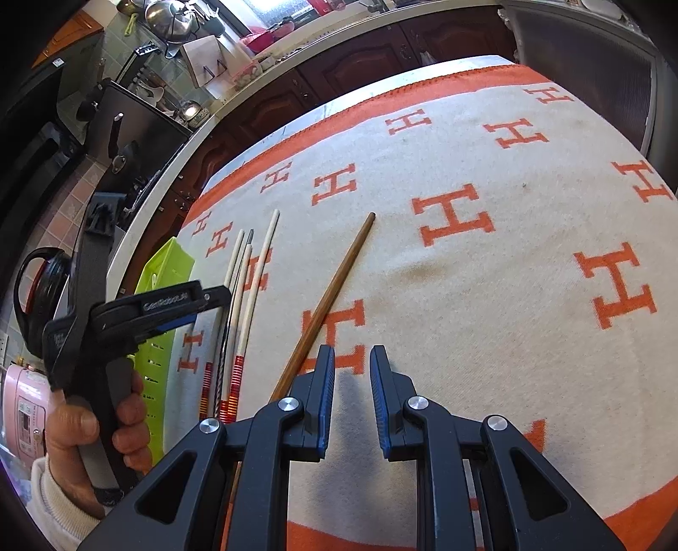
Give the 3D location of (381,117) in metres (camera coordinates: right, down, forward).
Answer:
(0.036, -0.205, 0.256)

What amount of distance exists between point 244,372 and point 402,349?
12.1cm

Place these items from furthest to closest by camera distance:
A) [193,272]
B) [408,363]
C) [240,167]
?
[240,167]
[193,272]
[408,363]

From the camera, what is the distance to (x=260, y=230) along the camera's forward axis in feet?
0.84

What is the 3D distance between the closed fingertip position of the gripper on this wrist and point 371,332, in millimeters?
23

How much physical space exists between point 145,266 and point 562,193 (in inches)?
20.56

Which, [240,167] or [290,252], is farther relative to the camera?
[240,167]

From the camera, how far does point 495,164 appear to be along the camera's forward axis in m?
0.15

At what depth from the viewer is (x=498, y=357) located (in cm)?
10.6

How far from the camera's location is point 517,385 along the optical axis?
0.10 meters

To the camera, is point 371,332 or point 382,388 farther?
point 371,332

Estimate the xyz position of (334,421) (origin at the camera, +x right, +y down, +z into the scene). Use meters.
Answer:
(-0.009, 0.072, 0.130)

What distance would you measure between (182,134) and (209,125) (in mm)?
123

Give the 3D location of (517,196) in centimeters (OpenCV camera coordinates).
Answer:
(10.8, -6.1, 13.5)

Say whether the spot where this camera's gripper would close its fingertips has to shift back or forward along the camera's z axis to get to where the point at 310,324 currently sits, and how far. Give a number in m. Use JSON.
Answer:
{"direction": "forward", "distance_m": 0.033}

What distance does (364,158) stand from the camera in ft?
0.75

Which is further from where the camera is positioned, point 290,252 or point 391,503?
point 290,252

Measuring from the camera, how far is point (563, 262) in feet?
0.34

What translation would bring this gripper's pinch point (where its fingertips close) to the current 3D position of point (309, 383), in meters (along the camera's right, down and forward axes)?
(-0.017, -0.001, -0.035)

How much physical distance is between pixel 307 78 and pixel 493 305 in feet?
2.96

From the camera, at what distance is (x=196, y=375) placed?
0.21 m

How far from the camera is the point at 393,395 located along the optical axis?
86mm

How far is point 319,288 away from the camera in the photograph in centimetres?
17.8

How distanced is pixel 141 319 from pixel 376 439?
149 mm

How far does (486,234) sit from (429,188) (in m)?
0.06

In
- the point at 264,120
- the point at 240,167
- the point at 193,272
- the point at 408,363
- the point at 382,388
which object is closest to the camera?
the point at 382,388

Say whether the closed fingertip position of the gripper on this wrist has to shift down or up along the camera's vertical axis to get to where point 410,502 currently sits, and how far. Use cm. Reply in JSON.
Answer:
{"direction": "down", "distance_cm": 6.5}
